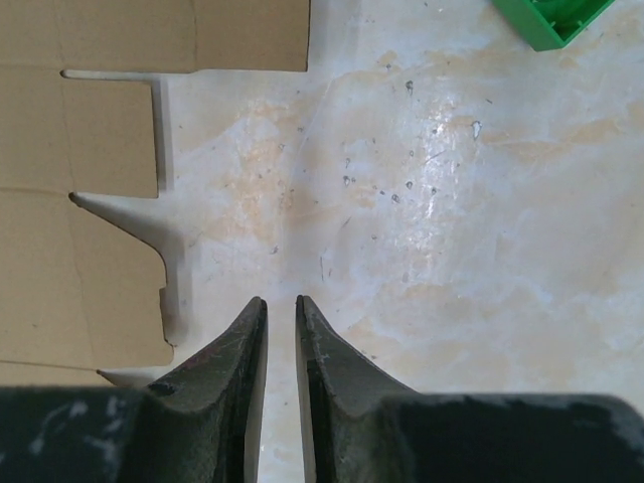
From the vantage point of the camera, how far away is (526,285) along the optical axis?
0.627 feet

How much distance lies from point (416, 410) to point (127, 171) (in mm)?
172

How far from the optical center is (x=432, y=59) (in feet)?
0.528

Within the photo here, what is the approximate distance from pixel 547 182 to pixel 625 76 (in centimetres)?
4.3

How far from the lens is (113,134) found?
170mm

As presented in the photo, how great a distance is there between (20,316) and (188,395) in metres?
0.184

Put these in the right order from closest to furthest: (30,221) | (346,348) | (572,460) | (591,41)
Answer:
(572,460) → (346,348) → (591,41) → (30,221)

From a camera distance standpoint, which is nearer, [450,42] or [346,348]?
[346,348]

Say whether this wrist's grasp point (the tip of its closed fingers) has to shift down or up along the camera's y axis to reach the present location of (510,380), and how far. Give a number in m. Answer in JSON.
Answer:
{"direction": "down", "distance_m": 0.044}

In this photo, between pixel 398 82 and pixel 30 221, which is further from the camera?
pixel 30 221

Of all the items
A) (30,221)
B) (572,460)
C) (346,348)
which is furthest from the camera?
(30,221)

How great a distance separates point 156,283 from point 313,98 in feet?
0.345

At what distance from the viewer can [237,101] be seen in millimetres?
166

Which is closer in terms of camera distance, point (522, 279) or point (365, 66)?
point (365, 66)

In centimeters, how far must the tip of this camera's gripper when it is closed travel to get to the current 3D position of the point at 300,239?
4.4

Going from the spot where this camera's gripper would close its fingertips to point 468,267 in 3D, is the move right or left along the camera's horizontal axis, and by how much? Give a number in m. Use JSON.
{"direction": "right", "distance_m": 0.076}

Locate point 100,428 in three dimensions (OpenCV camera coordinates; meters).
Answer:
(-0.016, 0.014, 0.030)

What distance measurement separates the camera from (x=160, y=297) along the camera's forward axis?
195 mm

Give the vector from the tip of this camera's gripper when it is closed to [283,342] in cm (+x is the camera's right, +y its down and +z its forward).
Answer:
(-0.4, 2.6, 5.5)

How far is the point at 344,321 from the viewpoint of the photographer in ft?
0.652

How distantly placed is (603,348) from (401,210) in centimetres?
11.3

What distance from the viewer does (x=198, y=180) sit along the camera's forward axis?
177 millimetres

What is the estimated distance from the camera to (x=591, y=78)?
16.3 cm

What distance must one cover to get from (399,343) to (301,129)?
10.6 centimetres

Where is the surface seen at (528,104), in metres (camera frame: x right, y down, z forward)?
(0.076, -0.051, 0.166)

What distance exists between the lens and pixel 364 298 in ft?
0.639

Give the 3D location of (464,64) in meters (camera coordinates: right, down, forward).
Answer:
(0.051, -0.064, 0.161)
